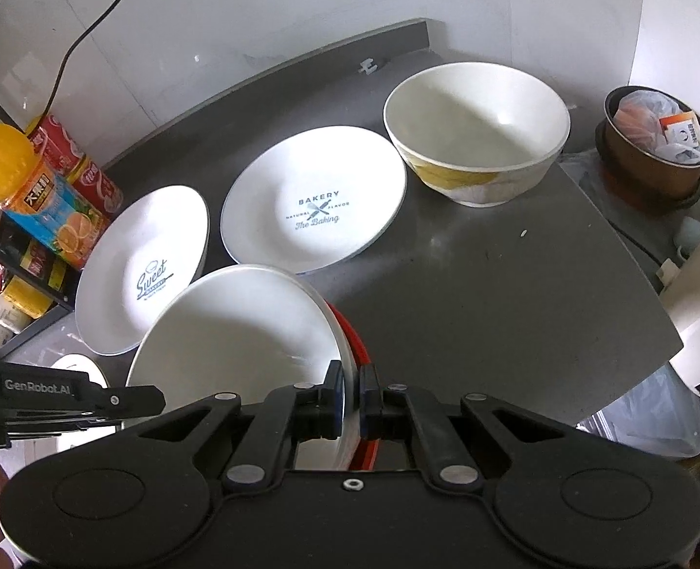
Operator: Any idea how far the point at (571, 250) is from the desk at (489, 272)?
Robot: About 0.075 m.
